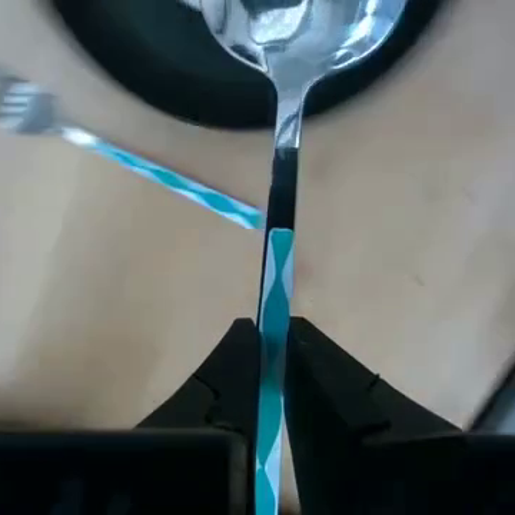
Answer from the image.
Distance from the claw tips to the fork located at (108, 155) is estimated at 22.3 cm.
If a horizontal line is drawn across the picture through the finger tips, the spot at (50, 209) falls above it.
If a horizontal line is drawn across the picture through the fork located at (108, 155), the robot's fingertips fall below it.
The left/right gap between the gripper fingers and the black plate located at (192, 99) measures 3.2 cm left.
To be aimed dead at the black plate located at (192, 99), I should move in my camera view up.
